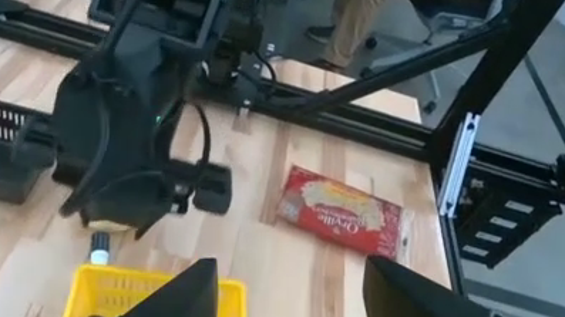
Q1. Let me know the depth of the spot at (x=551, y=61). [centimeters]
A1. 372.5 centimeters

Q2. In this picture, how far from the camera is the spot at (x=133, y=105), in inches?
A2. 10.4 inches

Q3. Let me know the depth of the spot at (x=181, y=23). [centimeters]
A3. 29.9 centimeters

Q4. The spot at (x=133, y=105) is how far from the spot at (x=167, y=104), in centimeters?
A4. 3.0 centimeters

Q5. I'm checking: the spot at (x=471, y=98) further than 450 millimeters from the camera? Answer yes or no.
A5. Yes

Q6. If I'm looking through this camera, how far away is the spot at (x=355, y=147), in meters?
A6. 0.739 meters

